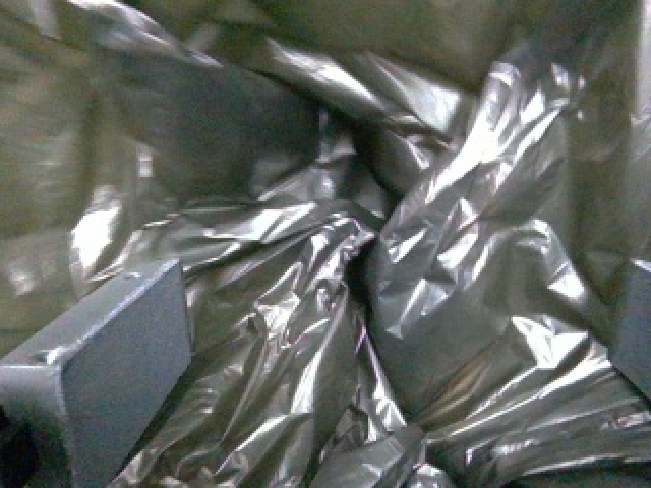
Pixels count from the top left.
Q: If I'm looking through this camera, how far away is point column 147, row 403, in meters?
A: 0.08 m
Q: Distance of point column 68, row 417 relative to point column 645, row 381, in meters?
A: 0.10 m
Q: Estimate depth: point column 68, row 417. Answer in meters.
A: 0.06 m
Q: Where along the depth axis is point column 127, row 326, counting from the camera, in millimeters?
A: 73 mm
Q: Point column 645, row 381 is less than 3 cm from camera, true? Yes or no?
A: no
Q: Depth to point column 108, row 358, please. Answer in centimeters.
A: 7 cm
